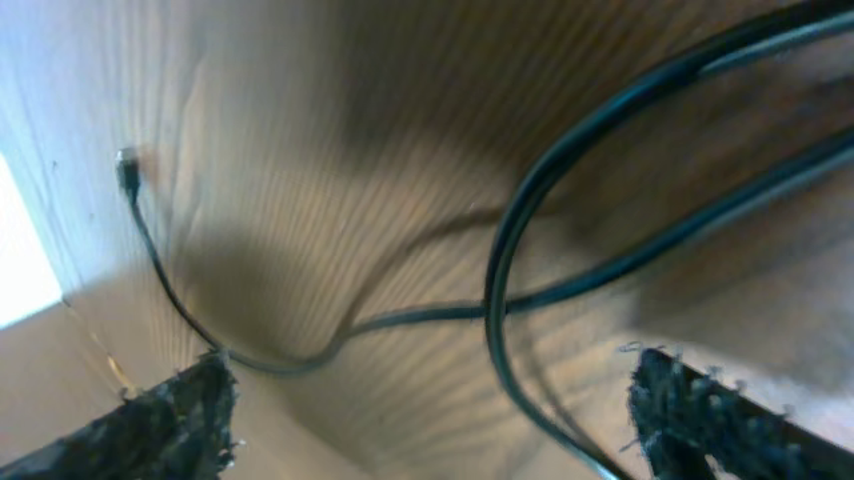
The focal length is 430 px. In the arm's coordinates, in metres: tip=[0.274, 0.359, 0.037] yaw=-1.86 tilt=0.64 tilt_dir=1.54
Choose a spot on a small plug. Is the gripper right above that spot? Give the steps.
Small plug: pixel (126, 158)
Where the gripper would land: (516, 289)
Offset right in the picture ~ -0.252 m
Offset up in the picture ~ -0.022 m (as if seen from straight overhead; perspective puts the point's pixel above the landing spot)
Picture right, in the arm's axes = (cos(yaw), sin(yaw)) = (cos(-1.86), sin(-1.86)) = (-0.285, -0.958)
Picture up, in the arm's axes = (-sin(yaw), cos(yaw)) = (0.958, -0.285)
Move = offset right * picture right + offset up * picture up = -0.252 * (-0.285, -0.958) + (-0.022) * (0.958, -0.285) = (0.051, 0.248) m
Target = tip + move = (0.274, 0.359) + (0.051, 0.248) = (0.325, 0.607) m
Length of the move = sqrt(0.051**2 + 0.248**2) = 0.253 m
Lined up (within 0.02 m)? 0.253 >= 0.02, so no
